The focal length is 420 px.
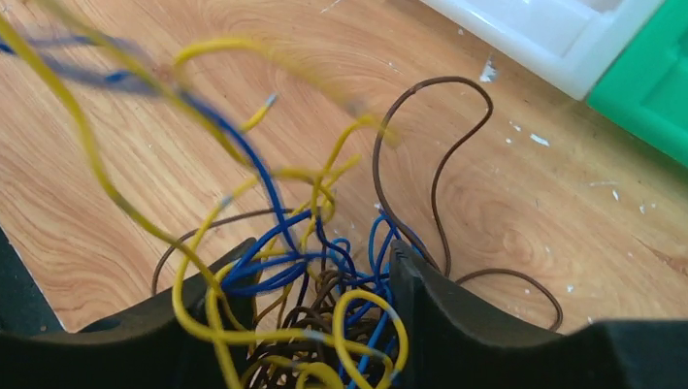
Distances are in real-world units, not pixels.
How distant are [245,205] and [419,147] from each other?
8.6 centimetres

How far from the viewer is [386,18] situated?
224mm

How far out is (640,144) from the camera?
180 millimetres

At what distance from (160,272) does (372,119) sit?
0.122 metres

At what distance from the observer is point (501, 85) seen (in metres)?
0.200

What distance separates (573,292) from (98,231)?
0.216 m

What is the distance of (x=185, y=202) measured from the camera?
0.663 ft

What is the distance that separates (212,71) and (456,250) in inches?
6.28

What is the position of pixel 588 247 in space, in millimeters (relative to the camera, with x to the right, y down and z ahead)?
(99, 22, 168)

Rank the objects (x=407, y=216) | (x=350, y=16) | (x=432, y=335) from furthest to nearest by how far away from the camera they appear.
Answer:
(x=350, y=16), (x=407, y=216), (x=432, y=335)

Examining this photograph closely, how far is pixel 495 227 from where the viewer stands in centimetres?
17.6

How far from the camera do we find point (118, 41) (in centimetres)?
24.8

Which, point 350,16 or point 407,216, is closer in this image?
point 407,216

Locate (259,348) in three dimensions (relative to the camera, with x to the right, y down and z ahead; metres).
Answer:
(-0.025, 0.046, 0.123)

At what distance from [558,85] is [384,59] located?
0.085 meters

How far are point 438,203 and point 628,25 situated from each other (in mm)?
94

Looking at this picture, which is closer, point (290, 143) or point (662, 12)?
point (662, 12)

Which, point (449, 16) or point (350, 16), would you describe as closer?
point (449, 16)

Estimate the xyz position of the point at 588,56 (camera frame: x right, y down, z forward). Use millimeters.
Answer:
(91, -51, 155)

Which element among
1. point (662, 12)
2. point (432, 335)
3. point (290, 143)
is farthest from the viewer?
point (290, 143)

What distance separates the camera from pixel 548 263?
16.8cm

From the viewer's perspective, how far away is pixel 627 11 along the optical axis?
0.144 m

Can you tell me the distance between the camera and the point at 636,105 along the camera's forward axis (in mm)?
150
